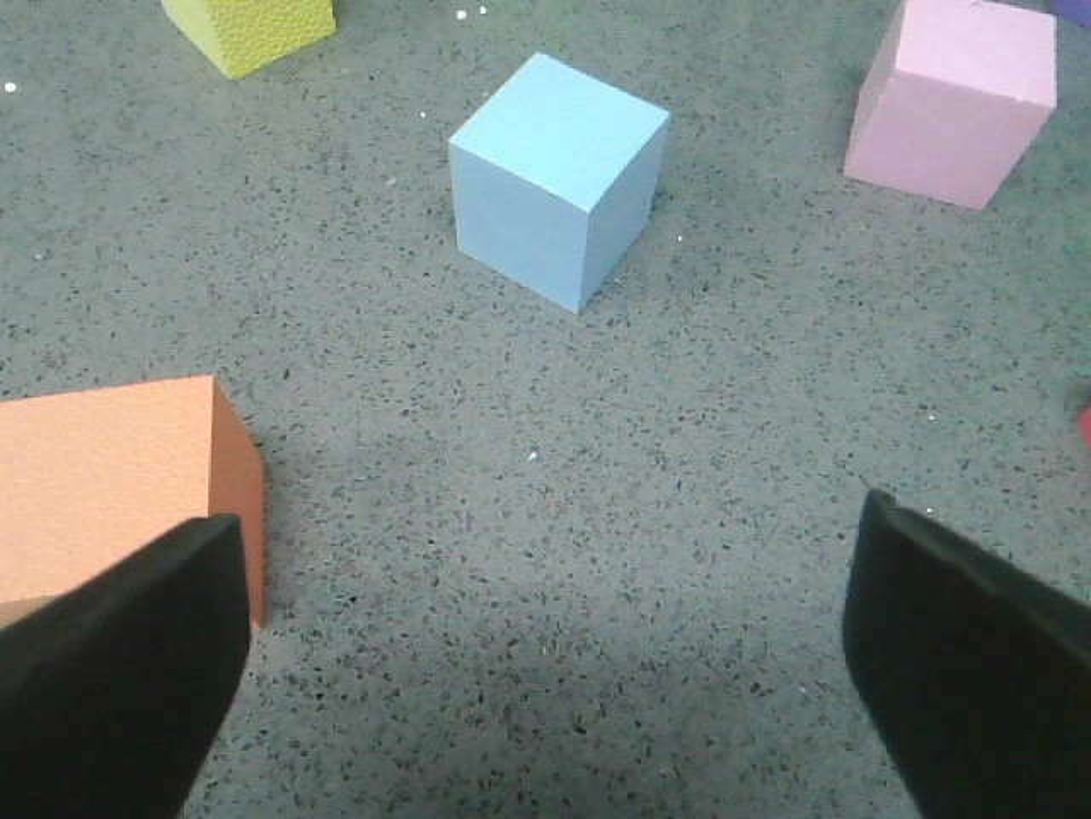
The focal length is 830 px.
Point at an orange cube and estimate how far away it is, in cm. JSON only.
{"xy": [108, 468], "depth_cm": 22.8}
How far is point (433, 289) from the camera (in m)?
0.340
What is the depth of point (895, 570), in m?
0.089
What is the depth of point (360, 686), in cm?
25.9
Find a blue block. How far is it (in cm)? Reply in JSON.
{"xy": [554, 161], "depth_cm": 29.6}
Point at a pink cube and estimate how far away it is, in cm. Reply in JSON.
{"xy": [960, 86], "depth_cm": 32.8}
